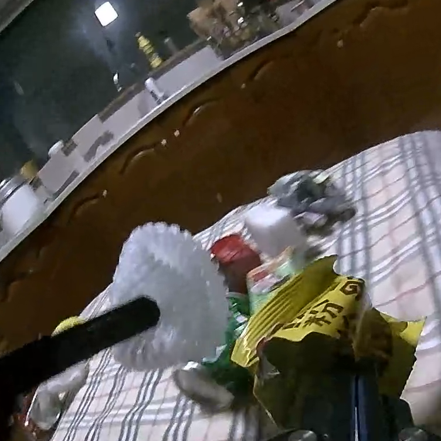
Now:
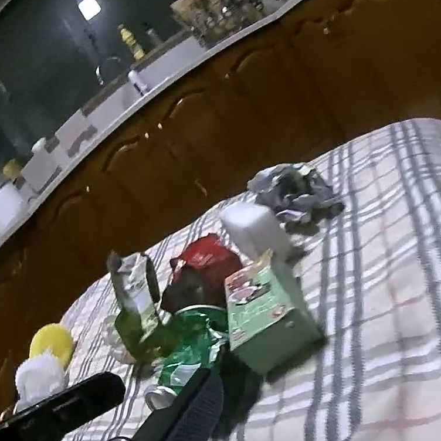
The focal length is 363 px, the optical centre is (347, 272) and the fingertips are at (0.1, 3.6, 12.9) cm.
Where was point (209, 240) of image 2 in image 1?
[232, 238]
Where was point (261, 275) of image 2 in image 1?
[282, 269]
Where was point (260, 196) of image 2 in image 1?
[279, 200]
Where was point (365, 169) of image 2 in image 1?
[375, 178]
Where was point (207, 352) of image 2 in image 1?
[232, 334]
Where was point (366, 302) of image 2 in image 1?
[375, 292]
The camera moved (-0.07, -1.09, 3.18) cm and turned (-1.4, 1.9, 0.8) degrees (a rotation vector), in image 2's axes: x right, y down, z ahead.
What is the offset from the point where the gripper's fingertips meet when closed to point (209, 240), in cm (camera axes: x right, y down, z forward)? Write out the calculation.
Same point in image 1: (232, 238)
Lens distortion: too large to triangulate
Depth ~ 29.2 cm
Right of the camera ~ -11.8 cm
Down from the camera ~ -2.8 cm
From the fingertips = (right, down, depth) - fingertips = (-11.8, -2.8, 29.2) - (0.1, 3.6, 12.9) = (-11.9, -6.4, 16.3) cm
Between the fingers? no
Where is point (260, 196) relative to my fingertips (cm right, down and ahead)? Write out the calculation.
Same point in image 1: (279, 200)
Lens distortion: small
Without the rotation = (279, 200) rotated by (1.4, -1.9, -0.8) degrees = (265, 191)
Parallax in x = 265 - 260 = 5 px, too small to triangulate
Depth ~ 31.0 cm
Right of the camera ~ -7.8 cm
Down from the camera ~ -6.8 cm
From the fingertips = (right, down, depth) - fingertips = (-7.8, -6.8, 31.0) - (0.1, 3.6, 12.9) = (-7.9, -10.4, 18.1) cm
Between the fingers? no
